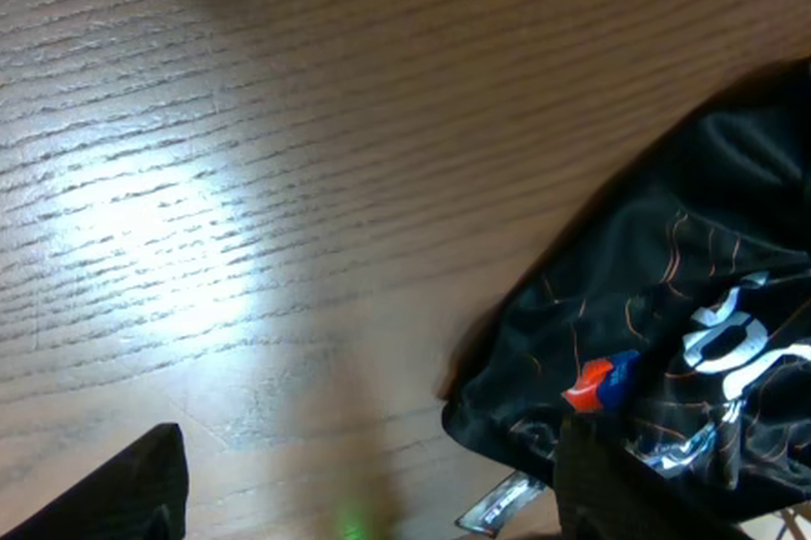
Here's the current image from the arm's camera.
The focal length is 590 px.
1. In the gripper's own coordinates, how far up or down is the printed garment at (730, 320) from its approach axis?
down: 52 millimeters
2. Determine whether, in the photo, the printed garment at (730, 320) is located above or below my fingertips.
above
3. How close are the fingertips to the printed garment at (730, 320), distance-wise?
approx. 204 millimeters
